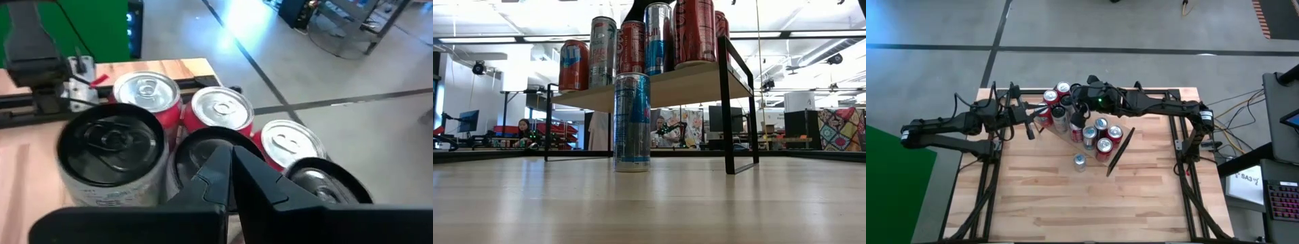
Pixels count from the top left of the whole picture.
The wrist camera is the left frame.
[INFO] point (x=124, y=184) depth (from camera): 0.11 m
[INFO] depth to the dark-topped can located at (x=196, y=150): 0.13 m
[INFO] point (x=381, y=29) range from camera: 2.99 m
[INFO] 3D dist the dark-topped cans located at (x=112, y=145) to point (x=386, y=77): 3.32 m
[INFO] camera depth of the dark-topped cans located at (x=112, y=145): 0.12 m
